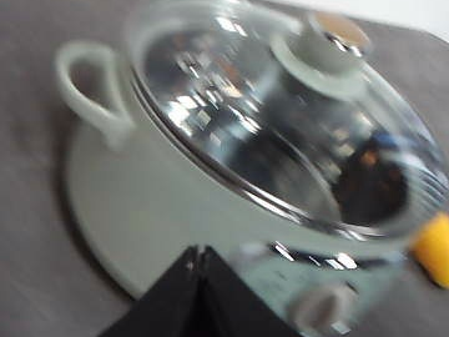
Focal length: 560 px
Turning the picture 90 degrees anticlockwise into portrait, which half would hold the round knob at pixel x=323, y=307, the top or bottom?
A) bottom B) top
B)

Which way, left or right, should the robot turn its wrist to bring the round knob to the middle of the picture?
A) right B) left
A)

